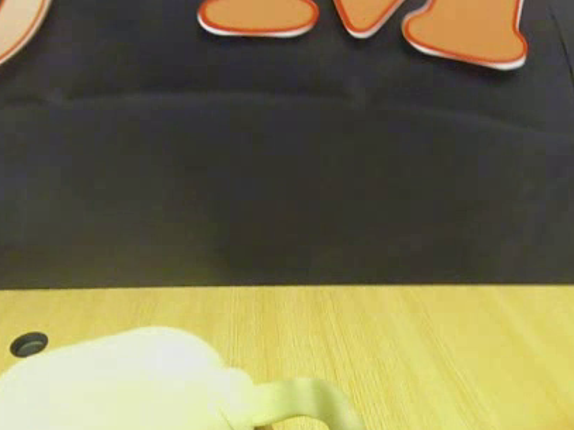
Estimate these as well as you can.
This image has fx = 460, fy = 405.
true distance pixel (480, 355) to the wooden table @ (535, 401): 107 mm
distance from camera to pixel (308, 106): 517 mm
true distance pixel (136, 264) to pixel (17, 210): 204 mm
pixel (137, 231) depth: 607 mm
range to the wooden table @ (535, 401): 435 mm
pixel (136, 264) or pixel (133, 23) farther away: pixel (136, 264)
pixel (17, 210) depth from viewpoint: 564 mm
